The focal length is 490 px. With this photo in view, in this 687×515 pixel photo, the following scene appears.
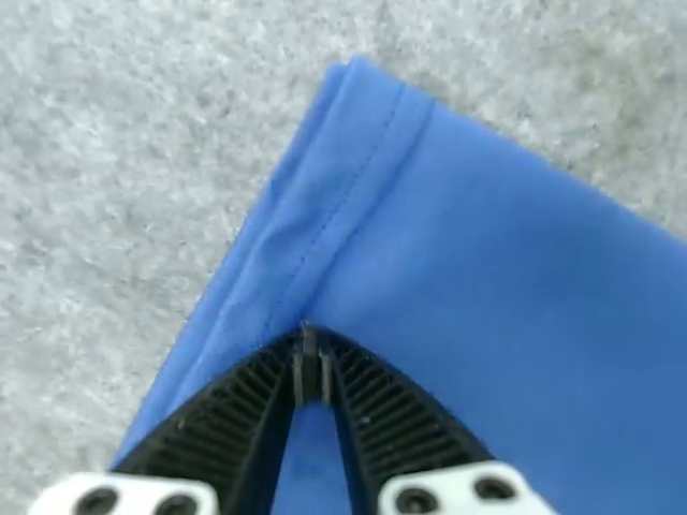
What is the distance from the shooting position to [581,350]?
4.99 inches

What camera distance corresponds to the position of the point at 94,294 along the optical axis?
0.119m

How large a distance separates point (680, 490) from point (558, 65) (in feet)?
0.385

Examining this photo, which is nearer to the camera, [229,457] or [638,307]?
[229,457]

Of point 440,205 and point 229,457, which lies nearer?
point 229,457

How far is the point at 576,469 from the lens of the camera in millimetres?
131

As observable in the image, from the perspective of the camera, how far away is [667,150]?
0.392 feet

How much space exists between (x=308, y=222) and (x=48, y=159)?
62 millimetres

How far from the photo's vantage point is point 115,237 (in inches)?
4.61

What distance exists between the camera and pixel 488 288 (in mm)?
124

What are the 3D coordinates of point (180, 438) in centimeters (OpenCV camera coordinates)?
(-2.7, 3.3, 8.7)

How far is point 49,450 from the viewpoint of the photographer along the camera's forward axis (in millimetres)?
125

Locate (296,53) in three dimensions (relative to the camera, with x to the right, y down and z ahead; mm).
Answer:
(-8, -46, 112)

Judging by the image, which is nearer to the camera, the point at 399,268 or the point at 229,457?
the point at 229,457

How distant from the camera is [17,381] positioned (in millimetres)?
122

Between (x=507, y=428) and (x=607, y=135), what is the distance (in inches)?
3.07

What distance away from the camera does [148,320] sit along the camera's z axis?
121mm

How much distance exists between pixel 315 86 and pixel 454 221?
0.046 m

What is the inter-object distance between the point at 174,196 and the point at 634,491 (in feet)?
0.469

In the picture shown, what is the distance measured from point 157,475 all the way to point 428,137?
3.46 inches

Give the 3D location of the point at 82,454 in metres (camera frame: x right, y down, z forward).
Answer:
(-0.064, 0.052, 0.126)
